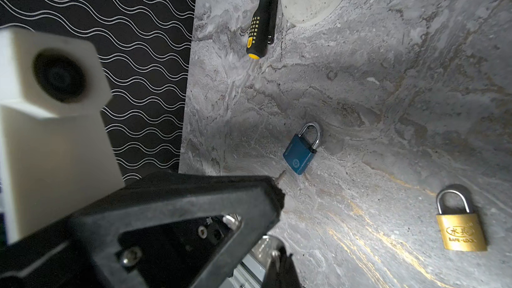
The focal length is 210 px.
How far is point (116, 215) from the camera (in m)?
0.09
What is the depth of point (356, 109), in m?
0.23
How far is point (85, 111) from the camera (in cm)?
10.3
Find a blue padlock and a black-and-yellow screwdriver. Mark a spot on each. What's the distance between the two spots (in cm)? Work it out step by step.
Blue padlock: pixel (300, 152), depth ≈ 26.1 cm
Black-and-yellow screwdriver: pixel (260, 20), depth ≈ 31.5 cm
Offset across the image ≈ 19.2 cm
Depth offset = 31.5 − 26.1 = 5.4 cm
Straight-line distance = √(offset across the image² + depth offset²) = √(19.2² + 5.4²) = 19.9 cm
